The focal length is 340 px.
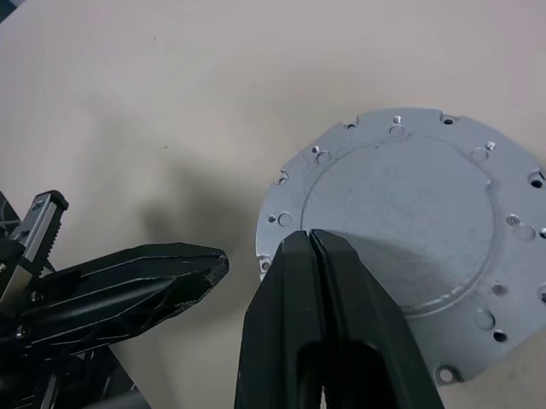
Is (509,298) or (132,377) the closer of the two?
(509,298)

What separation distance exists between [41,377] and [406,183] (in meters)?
0.154

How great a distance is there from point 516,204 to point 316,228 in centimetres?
5.4

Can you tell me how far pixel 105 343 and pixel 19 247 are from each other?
5.3 cm

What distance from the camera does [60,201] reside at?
0.537 feet

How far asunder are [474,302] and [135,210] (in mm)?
197

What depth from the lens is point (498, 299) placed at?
3.14 inches

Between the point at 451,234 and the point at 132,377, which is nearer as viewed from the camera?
the point at 451,234

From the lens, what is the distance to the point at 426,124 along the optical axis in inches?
4.30

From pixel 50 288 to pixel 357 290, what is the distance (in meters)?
0.116

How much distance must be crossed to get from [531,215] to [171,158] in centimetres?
20.0

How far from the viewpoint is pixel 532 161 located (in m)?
0.092

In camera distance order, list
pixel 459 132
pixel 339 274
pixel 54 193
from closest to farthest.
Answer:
pixel 339 274 < pixel 459 132 < pixel 54 193

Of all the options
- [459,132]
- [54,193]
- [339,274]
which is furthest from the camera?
[54,193]

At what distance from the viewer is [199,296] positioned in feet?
0.410

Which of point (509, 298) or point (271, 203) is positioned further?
point (271, 203)

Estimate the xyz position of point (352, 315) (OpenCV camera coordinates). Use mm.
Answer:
(14, 20, 60)

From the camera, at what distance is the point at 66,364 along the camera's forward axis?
0.138 meters

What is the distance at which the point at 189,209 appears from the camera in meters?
0.199

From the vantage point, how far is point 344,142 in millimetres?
117

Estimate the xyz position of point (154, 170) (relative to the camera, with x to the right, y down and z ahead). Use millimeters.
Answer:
(-81, -25, 231)

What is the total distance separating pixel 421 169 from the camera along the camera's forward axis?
10.2 cm

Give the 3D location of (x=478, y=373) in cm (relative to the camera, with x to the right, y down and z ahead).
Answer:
(4.6, 3.7, 7.5)
